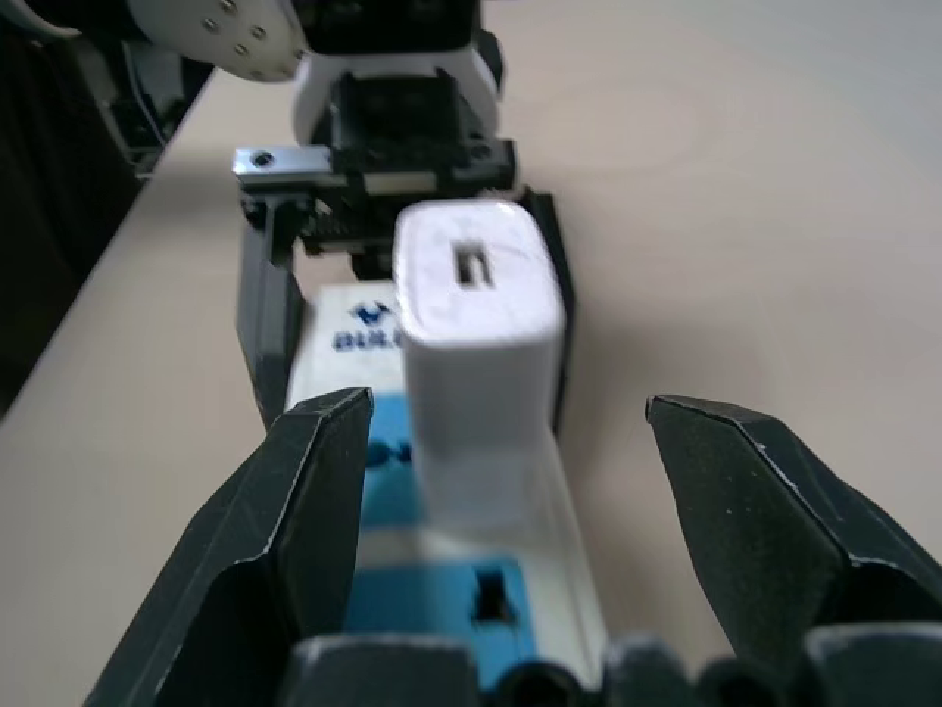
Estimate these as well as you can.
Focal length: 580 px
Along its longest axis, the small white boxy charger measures 6 centimeters.
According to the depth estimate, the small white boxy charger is 10 centimeters from the camera.
